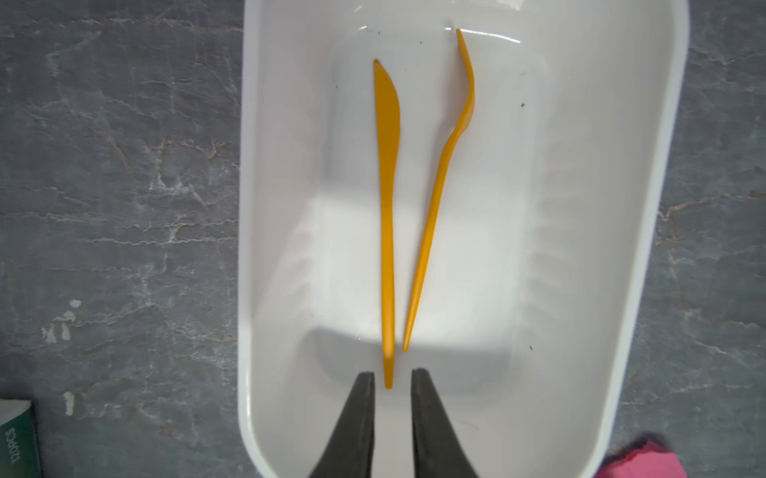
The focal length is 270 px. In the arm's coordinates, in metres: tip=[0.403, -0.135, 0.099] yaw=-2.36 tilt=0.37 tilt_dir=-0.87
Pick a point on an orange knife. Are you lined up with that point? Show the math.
Orange knife: pixel (387, 206)
Going straight down, the gripper lands at: (381, 308)
Error right in the image ≈ 0.004 m
Error up in the image ≈ 0.059 m
Image right, in the arm's axes = (cos(yaw), sin(yaw)) = (cos(-2.36), sin(-2.36)) = (-0.710, -0.704)
Image up, in the arm's axes = (-sin(yaw), cos(yaw)) = (0.704, -0.710)
Move = error right · image right + error up · image up = 0.004 · (-0.710, -0.704) + 0.059 · (0.704, -0.710) = (0.039, -0.045) m
Target = tip + move = (0.403, -0.135) + (0.039, -0.045) = (0.442, -0.180) m
Length of the move = √(0.039² + (-0.045)²) = 0.060 m
Lined up (within 0.02 m)? 0.060 ≥ 0.02, so no
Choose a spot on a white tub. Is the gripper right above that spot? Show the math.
White tub: pixel (256, 206)
Going straight down, the gripper lands at: (381, 308)
Error right in the image ≈ -0.050 m
Error up in the image ≈ 0.060 m
Image right, in the arm's axes = (cos(yaw), sin(yaw)) = (cos(-2.36), sin(-2.36)) = (-0.710, -0.704)
Image up, in the arm's axes = (-sin(yaw), cos(yaw)) = (0.704, -0.710)
Move = error right · image right + error up · image up = -0.050 · (-0.710, -0.704) + 0.060 · (0.704, -0.710) = (0.078, -0.007) m
Target = tip + move = (0.403, -0.135) + (0.078, -0.007) = (0.481, -0.142) m
Length of the move = √(0.078² + (-0.007)²) = 0.078 m
Lined up (within 0.02 m)? 0.078 ≥ 0.02, so no
